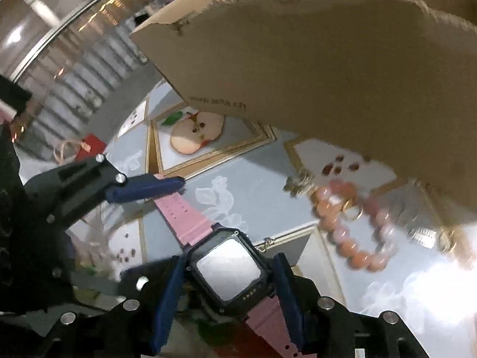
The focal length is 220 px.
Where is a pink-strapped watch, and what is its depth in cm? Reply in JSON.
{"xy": [231, 272], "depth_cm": 11.9}
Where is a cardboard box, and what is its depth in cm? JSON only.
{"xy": [392, 64], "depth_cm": 6.0}
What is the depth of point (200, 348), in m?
0.134
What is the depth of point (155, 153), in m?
0.230
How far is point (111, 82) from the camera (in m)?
1.863
